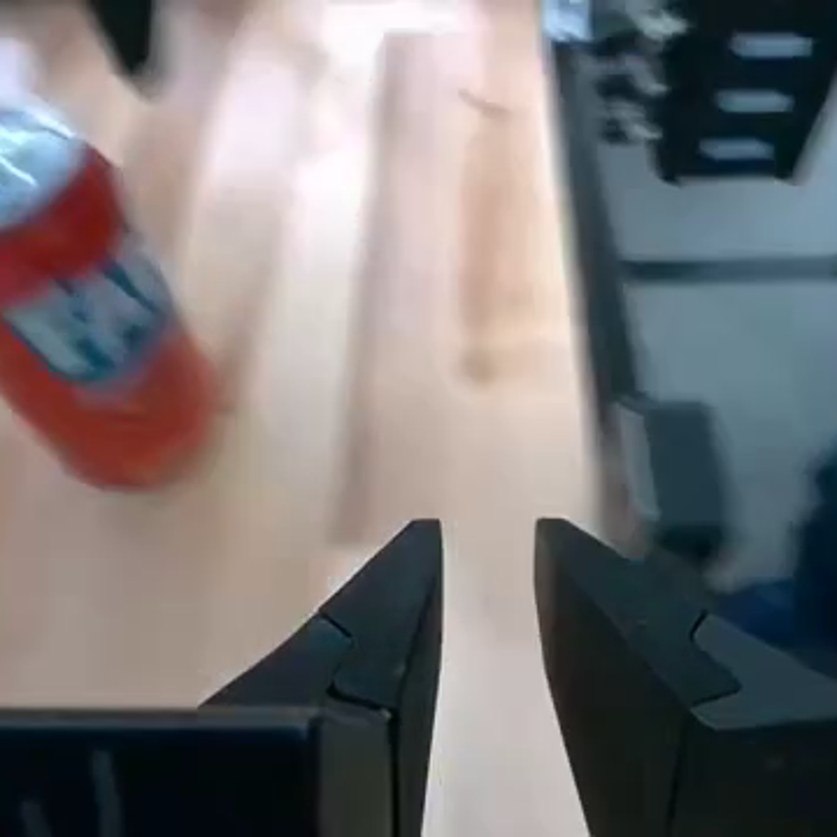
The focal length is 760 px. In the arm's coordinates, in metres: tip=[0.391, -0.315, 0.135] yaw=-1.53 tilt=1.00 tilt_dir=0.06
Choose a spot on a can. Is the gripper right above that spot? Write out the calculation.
Can: at (26, 268)
Going straight down, the gripper lands at: (477, 778)
Error right in the picture ≈ -0.115 m
Error up in the picture ≈ 0.099 m
Picture right, in the arm's axes = (cos(yaw), sin(yaw)) = (cos(-1.53), sin(-1.53)) = (0.041, -0.999)
Picture up, in the arm's axes = (-sin(yaw), cos(yaw)) = (0.999, 0.041)
Move = error right * picture right + error up * picture up = -0.115 * (0.041, -0.999) + 0.099 * (0.999, 0.041) = (0.094, 0.119) m
New position = tip + move = (0.391, -0.315) + (0.094, 0.119) = (0.485, -0.196) m
Distance to move = sqrt(0.094^2 + 0.119^2) = 0.152 m
Lined up (within 0.02 m)? 0.152 >= 0.02, so no
